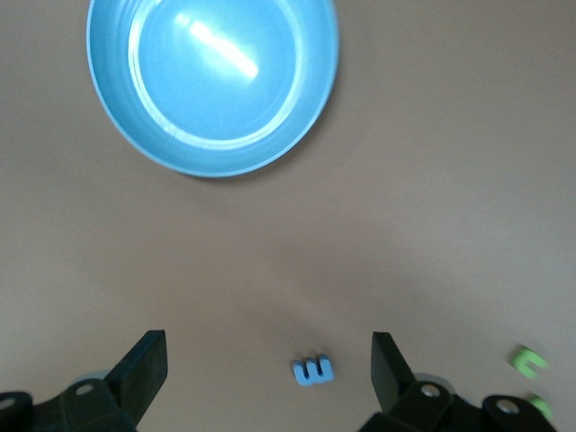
camera to the point at x=71, y=160 distance pls
Answer in a sentence.
It's roughly 31.6 cm from the lens.
How much distance separates the camera from the point at x=133, y=299? Tell me briefly.
Approximately 34.0 cm.
Now find how far the point at x=71, y=160 is from the point at x=439, y=181. Tell me briefly.
33.5 cm
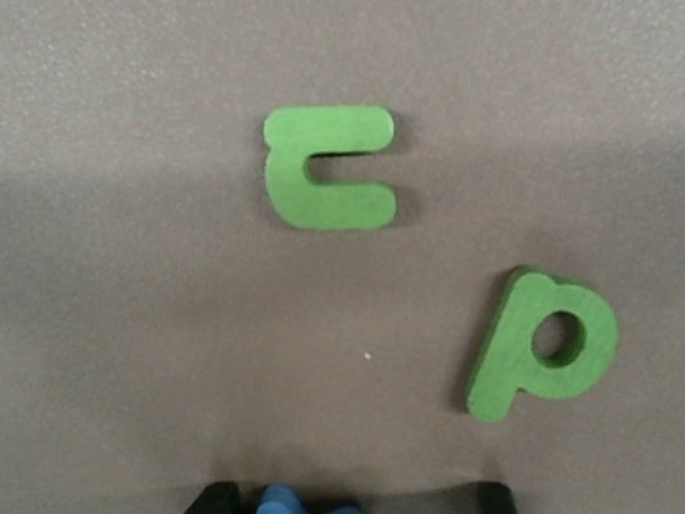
camera to the point at x=302, y=103 distance pls
Answer in a sentence.
It's roughly 13.5 cm from the lens.
How much distance separates the camera from the point at x=657, y=457? Tell me briefly.
Approximately 14.2 cm.
Now find how far the point at x=344, y=49 is from the point at x=69, y=455. Tell me briefly.
10.2 cm
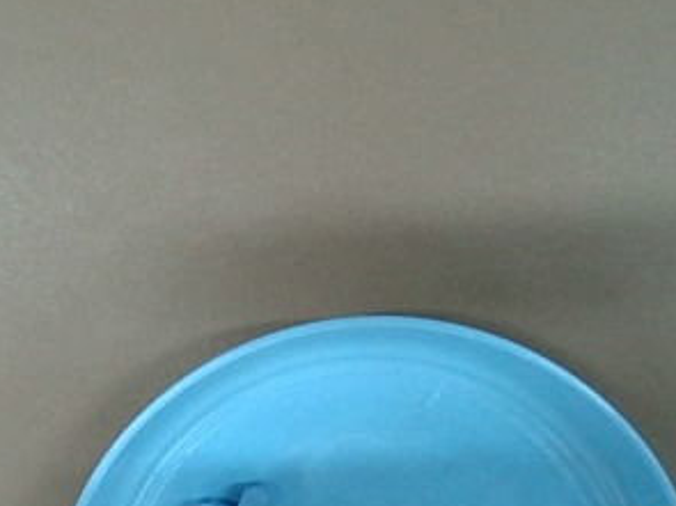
camera to the point at x=672, y=358 distance pls
Answer in a sentence.
It's roughly 29.9 cm from the lens.
How much distance separates the camera from the point at x=308, y=328? Tell me briefly.
Approximately 25.9 cm.
Now find how far the point at x=585, y=255 is from the point at x=590, y=388. Tell me briefly.
4.3 cm
